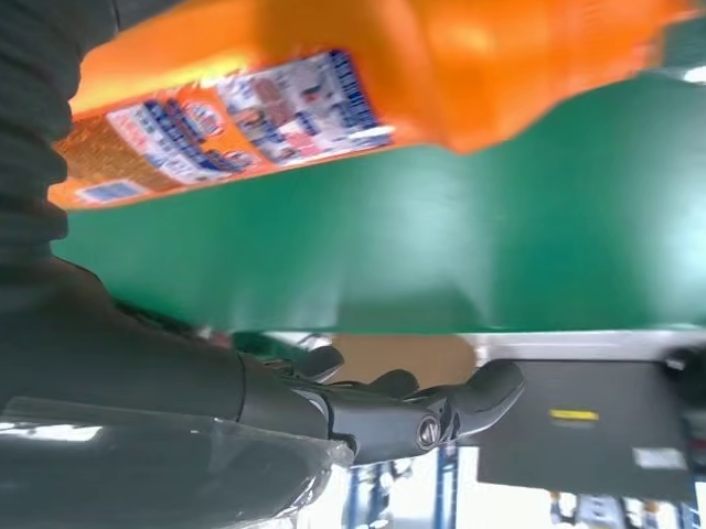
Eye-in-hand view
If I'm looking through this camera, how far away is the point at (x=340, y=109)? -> Around 17.3 cm
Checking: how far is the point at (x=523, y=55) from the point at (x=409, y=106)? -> Around 4.1 cm
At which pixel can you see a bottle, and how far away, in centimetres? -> (x=367, y=87), 16.4 cm
